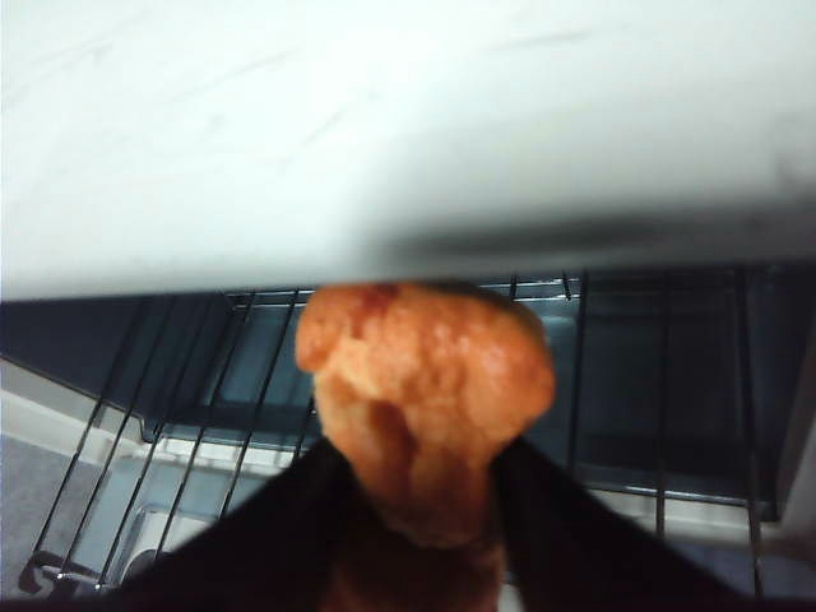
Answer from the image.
- gripper cam: up or down to line up with the bread at pixel column 435, row 372? Answer in a sentence.
- Going by the hand-eye camera, the hand must shift toward the bread at pixel column 435, row 372 up.
